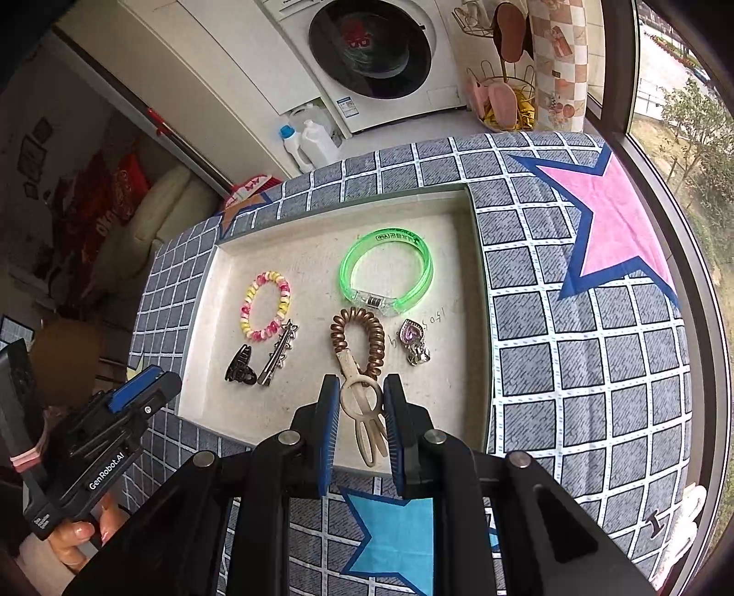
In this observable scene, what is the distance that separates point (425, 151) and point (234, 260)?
10.33 inches

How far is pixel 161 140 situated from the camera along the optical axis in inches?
32.10

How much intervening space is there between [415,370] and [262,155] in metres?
1.152

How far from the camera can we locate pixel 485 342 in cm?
17.1

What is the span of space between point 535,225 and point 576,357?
4.42 inches

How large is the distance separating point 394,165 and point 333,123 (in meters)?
1.189

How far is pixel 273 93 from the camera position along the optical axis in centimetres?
96.5

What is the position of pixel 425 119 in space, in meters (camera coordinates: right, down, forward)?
(0.309, -0.912, 1.077)

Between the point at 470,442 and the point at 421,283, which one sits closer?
the point at 470,442

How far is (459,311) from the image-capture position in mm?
196

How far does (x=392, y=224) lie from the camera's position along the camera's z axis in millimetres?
249

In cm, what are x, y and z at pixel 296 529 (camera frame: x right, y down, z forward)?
(-5.5, 18.7, 18.6)

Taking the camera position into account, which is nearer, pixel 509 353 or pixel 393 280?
pixel 509 353

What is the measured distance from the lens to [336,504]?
185 millimetres

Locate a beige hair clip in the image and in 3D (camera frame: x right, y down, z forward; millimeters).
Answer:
[365,408], at (3, 45, 127)

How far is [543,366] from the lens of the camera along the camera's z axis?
6.31 inches

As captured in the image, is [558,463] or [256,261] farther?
[256,261]

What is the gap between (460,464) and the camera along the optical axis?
62 mm
